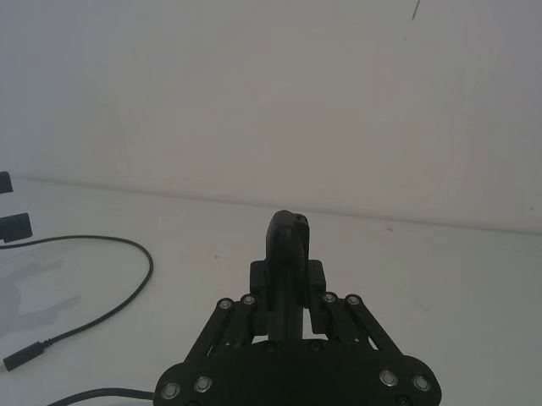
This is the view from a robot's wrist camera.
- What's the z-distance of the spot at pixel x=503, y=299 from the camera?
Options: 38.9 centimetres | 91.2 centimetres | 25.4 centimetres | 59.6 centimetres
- 38.9 centimetres
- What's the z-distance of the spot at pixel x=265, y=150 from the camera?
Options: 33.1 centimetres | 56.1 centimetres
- 56.1 centimetres
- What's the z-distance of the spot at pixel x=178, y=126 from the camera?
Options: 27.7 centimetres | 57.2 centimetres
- 57.2 centimetres
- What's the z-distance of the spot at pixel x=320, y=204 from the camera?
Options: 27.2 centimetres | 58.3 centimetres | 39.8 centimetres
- 58.3 centimetres
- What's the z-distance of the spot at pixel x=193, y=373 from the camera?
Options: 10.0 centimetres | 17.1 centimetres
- 10.0 centimetres
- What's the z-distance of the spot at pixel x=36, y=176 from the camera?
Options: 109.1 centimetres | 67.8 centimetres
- 67.8 centimetres
